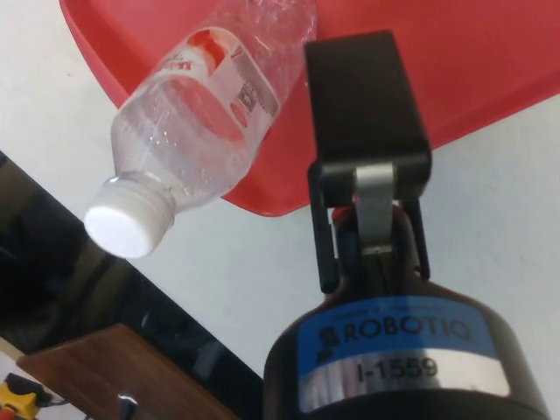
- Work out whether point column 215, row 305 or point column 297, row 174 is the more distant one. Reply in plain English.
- The more distant is point column 215, row 305.
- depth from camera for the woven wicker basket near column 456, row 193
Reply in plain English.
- I can't see the woven wicker basket here.
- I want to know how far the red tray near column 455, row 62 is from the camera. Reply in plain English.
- Maybe 364 millimetres.
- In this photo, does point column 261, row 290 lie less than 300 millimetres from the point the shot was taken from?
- No
